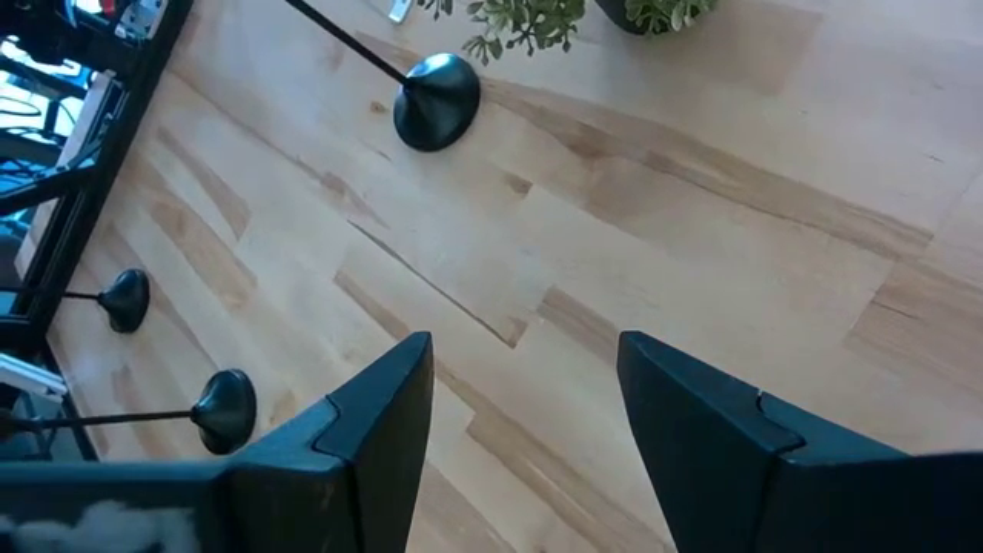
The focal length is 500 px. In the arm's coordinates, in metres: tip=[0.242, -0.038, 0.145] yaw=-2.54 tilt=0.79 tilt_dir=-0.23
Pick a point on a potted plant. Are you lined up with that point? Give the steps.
Potted plant: pixel (527, 23)
Where the gripper would land if lowered straight down: (696, 366)
Error right in the image ≈ -0.033 m
Error up in the image ≈ 0.133 m
Image right, in the arm's axes = (cos(yaw), sin(yaw)) = (cos(-2.54), sin(-2.54)) = (-0.824, -0.566)
Image up, in the arm's axes = (-sin(yaw), cos(yaw)) = (0.566, -0.824)
Move = error right × image right + error up × image up = -0.033 × (-0.824, -0.566) + 0.133 × (0.566, -0.824) = (0.102, -0.091) m
Goal = tip + move = (0.242, -0.038) + (0.102, -0.091) = (0.344, -0.129) m
Distance to move = √(0.102² + (-0.091)²) = 0.137 m
Lined up (within 0.02 m)? 0.137 ≥ 0.02, so no
